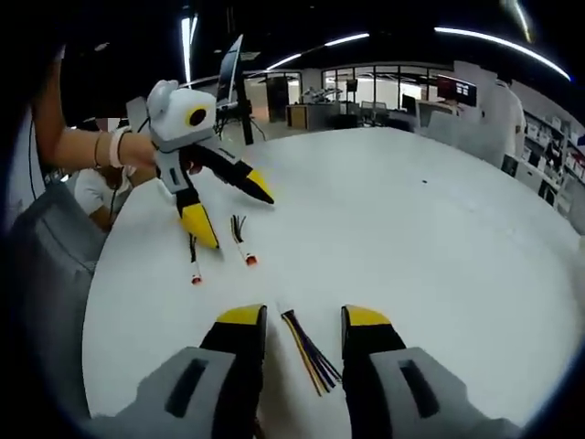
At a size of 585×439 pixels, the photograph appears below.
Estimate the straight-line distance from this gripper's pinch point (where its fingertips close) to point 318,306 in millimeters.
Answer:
18

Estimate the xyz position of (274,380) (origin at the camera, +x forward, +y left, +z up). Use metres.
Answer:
(0.095, 0.016, -0.102)

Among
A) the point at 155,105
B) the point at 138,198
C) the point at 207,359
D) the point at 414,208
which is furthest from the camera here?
the point at 138,198

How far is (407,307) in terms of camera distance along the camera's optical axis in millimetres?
129

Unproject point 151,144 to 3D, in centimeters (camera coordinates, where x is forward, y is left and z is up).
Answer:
(17.8, 18.8, 10.0)

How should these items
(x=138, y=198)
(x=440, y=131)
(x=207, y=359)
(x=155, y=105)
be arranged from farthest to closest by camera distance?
(x=440, y=131) > (x=138, y=198) > (x=155, y=105) > (x=207, y=359)

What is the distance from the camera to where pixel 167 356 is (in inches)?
3.91

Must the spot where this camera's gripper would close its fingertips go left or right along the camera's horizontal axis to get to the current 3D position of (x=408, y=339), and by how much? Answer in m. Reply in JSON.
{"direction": "right", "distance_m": 0.069}

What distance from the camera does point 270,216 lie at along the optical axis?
9.77 inches

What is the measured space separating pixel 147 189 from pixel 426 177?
676 mm

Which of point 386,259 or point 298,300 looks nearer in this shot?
point 298,300

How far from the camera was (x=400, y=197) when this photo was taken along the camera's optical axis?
0.888 feet

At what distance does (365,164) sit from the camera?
0.392m

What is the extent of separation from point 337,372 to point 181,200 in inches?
8.48

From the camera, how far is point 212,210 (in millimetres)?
271

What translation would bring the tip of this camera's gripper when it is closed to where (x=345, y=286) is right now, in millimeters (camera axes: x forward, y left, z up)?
(27, -28, 2)

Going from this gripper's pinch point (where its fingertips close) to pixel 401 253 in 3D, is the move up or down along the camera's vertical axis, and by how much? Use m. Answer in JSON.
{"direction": "up", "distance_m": 0.024}

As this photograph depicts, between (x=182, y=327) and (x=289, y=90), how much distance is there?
6346 millimetres

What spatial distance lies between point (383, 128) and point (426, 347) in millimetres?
1024

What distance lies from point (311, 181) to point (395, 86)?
584.1 centimetres

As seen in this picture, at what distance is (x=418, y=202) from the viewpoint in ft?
0.840

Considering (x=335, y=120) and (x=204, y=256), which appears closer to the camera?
(x=204, y=256)

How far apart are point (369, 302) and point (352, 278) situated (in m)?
0.028

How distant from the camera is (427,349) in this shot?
0.314 feet

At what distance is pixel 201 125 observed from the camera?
18.7 centimetres

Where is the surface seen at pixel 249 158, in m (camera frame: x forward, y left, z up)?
(0.474, 0.128, 0.169)
